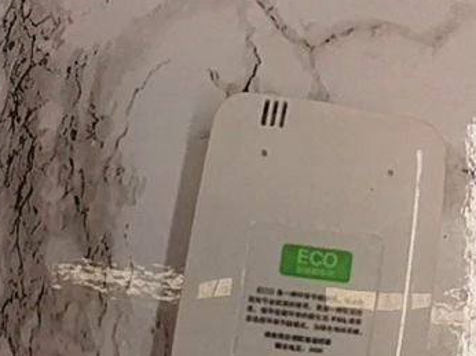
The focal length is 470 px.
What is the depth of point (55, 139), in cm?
12.0
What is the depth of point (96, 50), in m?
0.12
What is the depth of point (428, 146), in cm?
10.1
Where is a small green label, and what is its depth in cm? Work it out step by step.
Location: (314, 263)
Edge pixels: (281, 259), (350, 267)
Span in pixels = √((350 - 281)² + (267 - 259)²) = 69 px
True span ≈ 1.5 cm
Depth = focal length × true span / span in pixels = 470 × 1.5 / 69 = 10.2 cm
